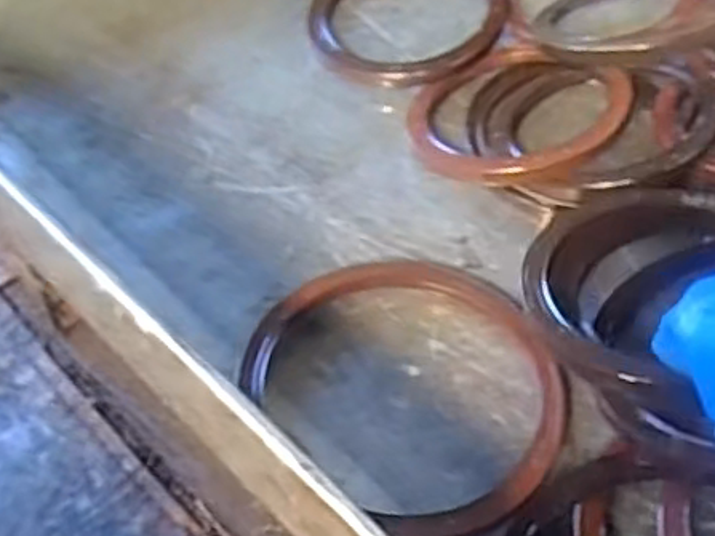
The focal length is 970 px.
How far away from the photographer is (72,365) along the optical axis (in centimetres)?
73.4

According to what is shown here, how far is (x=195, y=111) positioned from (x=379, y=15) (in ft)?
0.564

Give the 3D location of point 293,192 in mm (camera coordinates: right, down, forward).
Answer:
(-44, -52, 665)

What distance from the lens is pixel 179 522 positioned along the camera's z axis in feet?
2.195

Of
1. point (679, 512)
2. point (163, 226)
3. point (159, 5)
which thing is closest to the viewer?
point (679, 512)

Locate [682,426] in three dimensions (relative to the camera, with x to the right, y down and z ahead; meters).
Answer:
(0.177, 0.086, 0.523)

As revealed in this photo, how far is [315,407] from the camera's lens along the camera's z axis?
554 millimetres

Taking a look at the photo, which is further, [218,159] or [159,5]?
[159,5]

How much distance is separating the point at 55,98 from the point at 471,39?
1.028ft

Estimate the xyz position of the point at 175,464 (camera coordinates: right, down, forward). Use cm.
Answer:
(-12.6, 13.6, 67.5)

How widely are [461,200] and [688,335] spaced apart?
245mm

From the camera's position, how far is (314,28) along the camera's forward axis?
0.747 metres

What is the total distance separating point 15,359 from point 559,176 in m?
0.438

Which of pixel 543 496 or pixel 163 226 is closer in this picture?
pixel 543 496

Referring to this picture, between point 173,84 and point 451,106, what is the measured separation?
20.9cm

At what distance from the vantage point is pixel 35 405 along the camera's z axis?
733 millimetres

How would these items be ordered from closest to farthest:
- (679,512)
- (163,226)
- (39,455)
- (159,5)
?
1. (679,512)
2. (163,226)
3. (39,455)
4. (159,5)

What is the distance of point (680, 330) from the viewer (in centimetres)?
44.7

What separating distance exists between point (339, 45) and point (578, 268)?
0.288m

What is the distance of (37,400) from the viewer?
0.734 metres

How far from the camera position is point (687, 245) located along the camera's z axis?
0.629 m

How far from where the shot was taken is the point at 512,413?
56.4 centimetres
